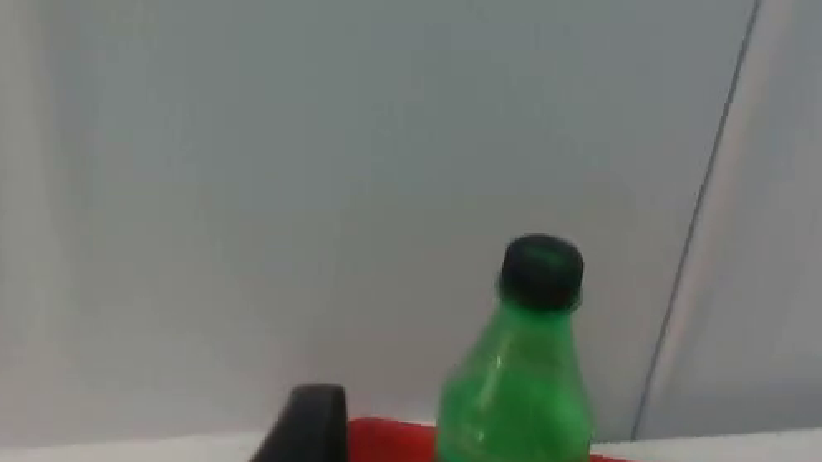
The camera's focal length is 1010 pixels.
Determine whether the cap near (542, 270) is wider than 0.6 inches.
Yes
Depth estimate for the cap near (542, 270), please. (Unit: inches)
14.1
